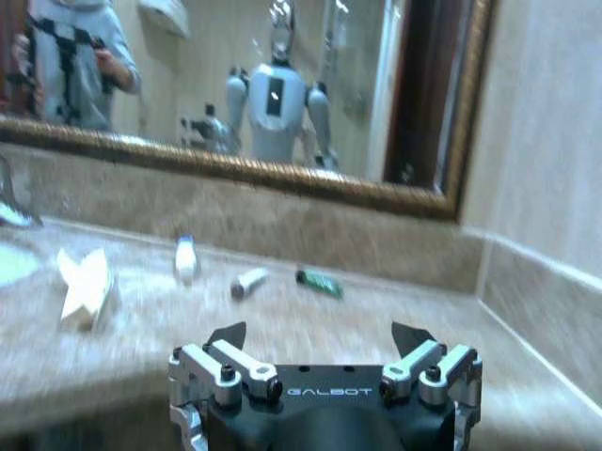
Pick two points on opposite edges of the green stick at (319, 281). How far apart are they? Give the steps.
True size ≈ 10.0 cm
Edge pixels: (296, 272), (342, 290)
Size in the image = √((342 - 296)² + (290 - 272)²) = 49 px
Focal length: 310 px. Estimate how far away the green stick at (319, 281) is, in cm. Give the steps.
Depth = focal length × true size / size in the image = 310 × 10.0 / 49 = 63.3 cm
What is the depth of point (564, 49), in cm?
57.0
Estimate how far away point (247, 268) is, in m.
0.689
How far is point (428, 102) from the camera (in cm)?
149.1
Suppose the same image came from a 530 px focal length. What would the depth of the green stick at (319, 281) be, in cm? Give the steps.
Depth = focal length × true size / size in the image = 530 × 10.0 / 49 = 108.2 cm
